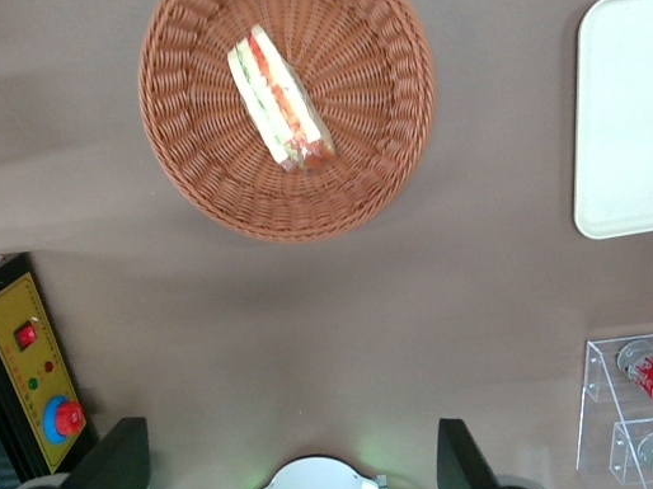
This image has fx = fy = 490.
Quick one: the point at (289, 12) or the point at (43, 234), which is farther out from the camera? The point at (43, 234).
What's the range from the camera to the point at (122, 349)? Approximately 652 mm.
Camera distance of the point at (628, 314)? Approximately 637 mm.
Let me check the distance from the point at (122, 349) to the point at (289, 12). Approximately 465 mm.
